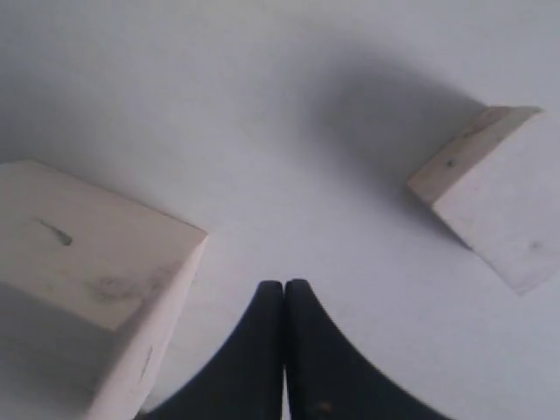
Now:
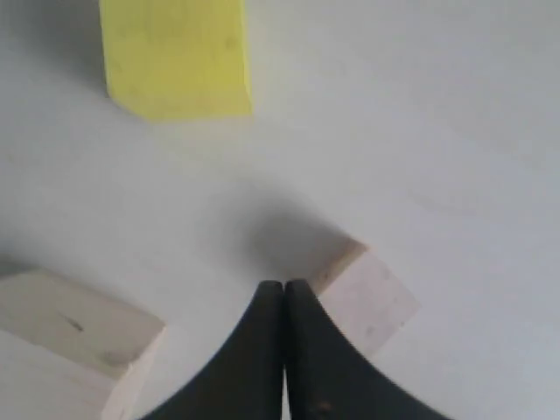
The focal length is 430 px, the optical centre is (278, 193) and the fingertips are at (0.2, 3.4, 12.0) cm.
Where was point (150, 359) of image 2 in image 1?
[189, 278]
